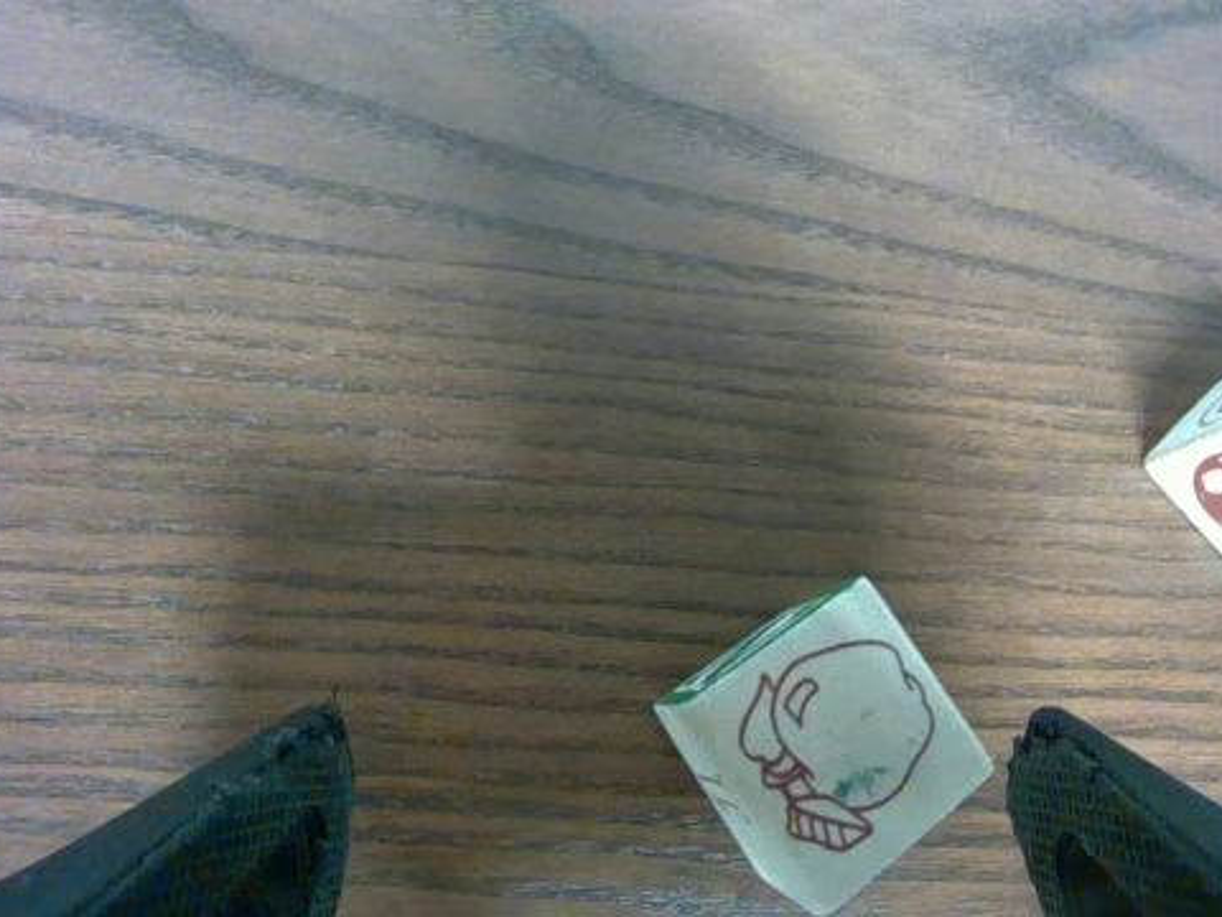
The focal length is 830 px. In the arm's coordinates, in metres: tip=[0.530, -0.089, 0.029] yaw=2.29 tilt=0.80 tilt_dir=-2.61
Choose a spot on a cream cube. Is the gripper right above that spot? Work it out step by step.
Cream cube: pixel (815, 724)
Spot straight below the gripper: (633, 749)
Offset right in the picture ≈ 0.019 m
Offset up in the picture ≈ 0.003 m
Picture right, in the arm's axes = (cos(yaw), sin(yaw)) = (cos(2.29), sin(2.29)) = (-0.659, 0.752)
Picture up, in the arm's axes = (-sin(yaw), cos(yaw)) = (-0.752, -0.659)
Move = offset right × picture right + offset up × picture up = 0.019 × (-0.659, 0.752) + 0.003 × (-0.752, -0.659) = (-0.015, 0.012) m
New position = tip + move = (0.530, -0.089) + (-0.015, 0.012) = (0.515, -0.077) m
Length of the move = √((-0.015)² + 0.012²) = 0.019 m
Lined up (within 0.02 m)? 0.019 < 0.02, so yes
